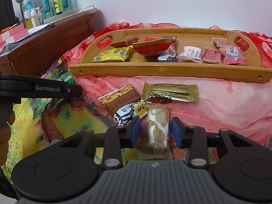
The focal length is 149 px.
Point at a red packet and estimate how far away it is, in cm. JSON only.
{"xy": [151, 47], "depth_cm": 24.6}
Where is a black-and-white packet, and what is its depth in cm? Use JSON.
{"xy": [126, 114], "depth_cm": 17.0}
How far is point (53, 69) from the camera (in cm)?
29.2
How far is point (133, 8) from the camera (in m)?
0.659
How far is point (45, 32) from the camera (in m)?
0.375
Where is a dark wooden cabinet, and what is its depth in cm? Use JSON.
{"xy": [58, 37], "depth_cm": 45.1}
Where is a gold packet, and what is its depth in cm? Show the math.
Position in the image: (170, 93)
Edges: (142, 93), (198, 95)
Apparent size = sqrt((198 - 142)**2 + (95 - 93)**2) = 56 px
Actual size ~ 7.7 cm
Distance from the camera = focal length * actual size / apparent size = 149 * 7.7 / 56 = 20.5 cm
